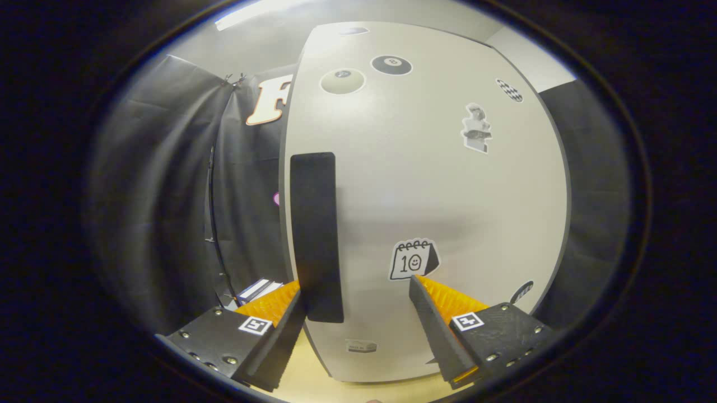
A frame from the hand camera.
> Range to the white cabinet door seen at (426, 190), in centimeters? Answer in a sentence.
The distance from the camera to the white cabinet door seen at (426, 190) is 12.5 centimeters.
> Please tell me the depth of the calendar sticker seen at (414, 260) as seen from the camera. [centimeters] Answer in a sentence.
In this image, the depth of the calendar sticker seen at (414, 260) is roughly 12.9 centimeters.
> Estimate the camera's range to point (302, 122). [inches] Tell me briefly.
Looking through the camera, point (302, 122) is about 4.9 inches away.
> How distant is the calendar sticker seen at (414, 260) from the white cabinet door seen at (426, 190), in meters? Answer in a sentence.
Between the white cabinet door seen at (426, 190) and the calendar sticker seen at (414, 260), the distance is 0.060 meters.
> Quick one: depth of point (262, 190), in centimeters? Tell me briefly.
From the lens, point (262, 190) is about 59.5 centimeters away.
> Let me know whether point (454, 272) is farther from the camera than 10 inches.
no
